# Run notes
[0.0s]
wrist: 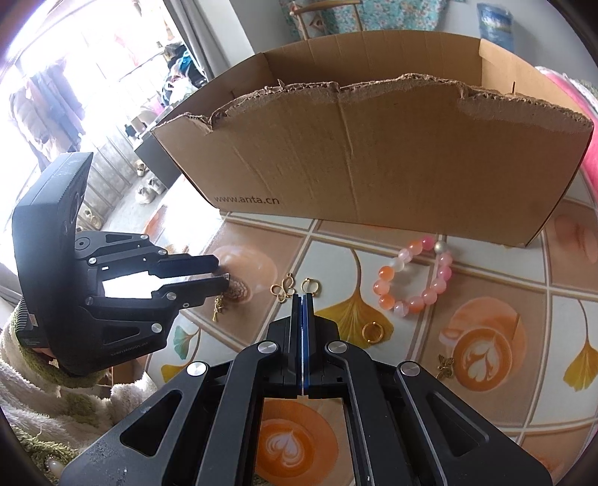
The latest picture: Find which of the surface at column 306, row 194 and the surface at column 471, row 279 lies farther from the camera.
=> The surface at column 306, row 194.
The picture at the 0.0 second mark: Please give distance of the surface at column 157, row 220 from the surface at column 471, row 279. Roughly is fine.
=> Roughly 351 mm in a straight line.
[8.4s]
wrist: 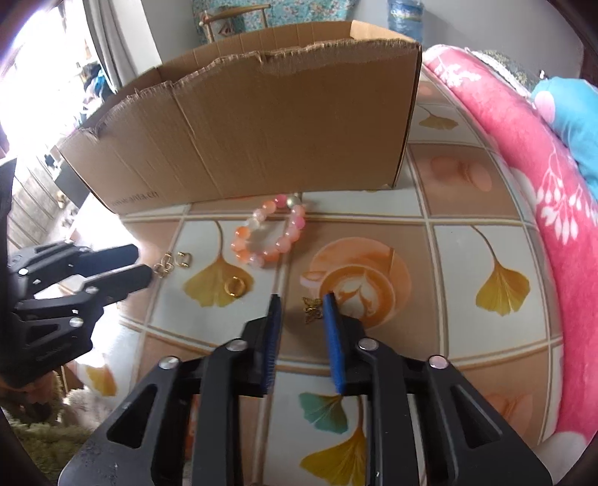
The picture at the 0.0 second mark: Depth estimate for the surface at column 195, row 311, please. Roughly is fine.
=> 170 mm from the camera.
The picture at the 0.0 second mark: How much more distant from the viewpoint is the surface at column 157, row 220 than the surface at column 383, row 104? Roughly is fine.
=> Close to 188 mm.
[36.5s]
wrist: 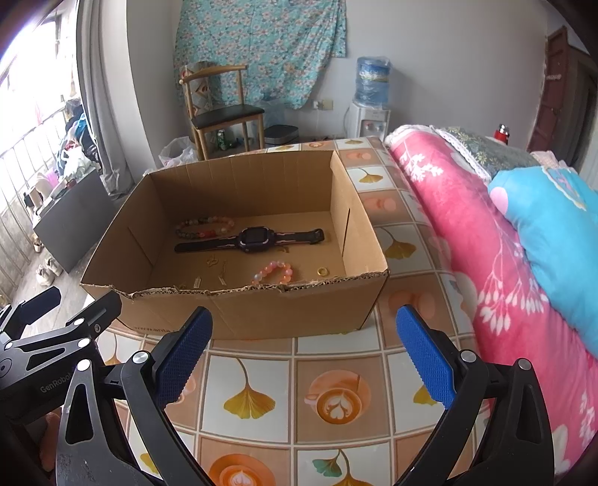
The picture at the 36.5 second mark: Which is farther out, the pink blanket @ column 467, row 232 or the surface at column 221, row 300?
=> The pink blanket @ column 467, row 232 is the more distant one.
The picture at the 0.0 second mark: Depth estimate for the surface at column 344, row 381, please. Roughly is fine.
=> About 68 mm.
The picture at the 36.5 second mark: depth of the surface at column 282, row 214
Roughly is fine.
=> That's 378 mm.
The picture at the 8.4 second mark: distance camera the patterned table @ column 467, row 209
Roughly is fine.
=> 144 mm or so.
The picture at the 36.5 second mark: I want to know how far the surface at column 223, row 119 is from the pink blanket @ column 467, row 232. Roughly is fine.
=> Estimated: 1211 mm.
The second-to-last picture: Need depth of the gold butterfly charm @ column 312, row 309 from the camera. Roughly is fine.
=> It's roughly 127 mm from the lens.
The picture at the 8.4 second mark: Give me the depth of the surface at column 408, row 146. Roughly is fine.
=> About 190 mm.
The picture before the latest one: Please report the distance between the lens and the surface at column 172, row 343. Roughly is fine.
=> That's 122 mm.
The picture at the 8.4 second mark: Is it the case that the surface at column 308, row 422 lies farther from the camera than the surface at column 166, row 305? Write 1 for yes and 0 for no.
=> 0
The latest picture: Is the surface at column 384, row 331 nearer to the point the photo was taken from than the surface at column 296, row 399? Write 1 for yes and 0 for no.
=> 0
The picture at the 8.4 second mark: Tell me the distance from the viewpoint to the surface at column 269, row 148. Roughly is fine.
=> Looks like 136 mm.
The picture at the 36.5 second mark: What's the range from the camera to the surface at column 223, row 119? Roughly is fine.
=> About 1045 mm.
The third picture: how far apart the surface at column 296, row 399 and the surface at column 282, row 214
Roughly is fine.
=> I'd say 279 mm.
